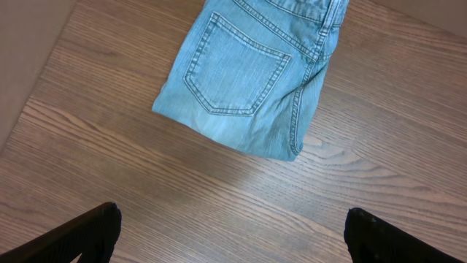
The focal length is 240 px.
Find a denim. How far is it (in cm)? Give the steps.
Position in the image: (241, 90)
Edges: (186, 38), (322, 85)
Size in the image = sqrt((322 - 186)**2 + (85 - 38)**2) = 144 px
Real size ~ 20.9 cm
Depth = focal length * real size / size in the image = 240 * 20.9 / 144 = 34.8 cm
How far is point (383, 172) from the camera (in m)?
0.376
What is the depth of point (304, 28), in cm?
34.4
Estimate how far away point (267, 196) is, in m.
0.374
